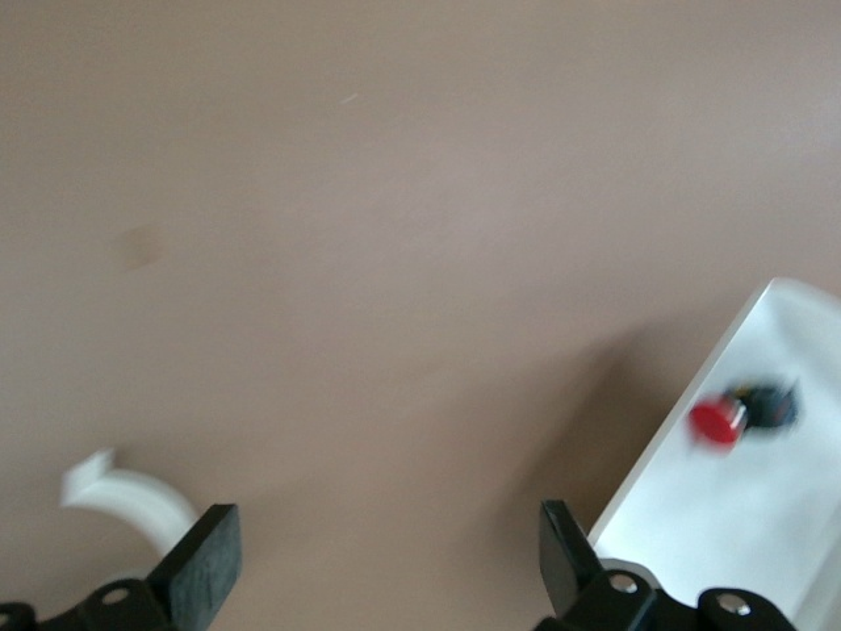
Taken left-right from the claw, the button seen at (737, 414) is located 25.5 centimetres to the right.
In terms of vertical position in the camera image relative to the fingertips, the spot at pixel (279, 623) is further down.
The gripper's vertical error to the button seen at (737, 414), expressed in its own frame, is 3.1 centimetres down.
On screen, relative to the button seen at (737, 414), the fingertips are lower.
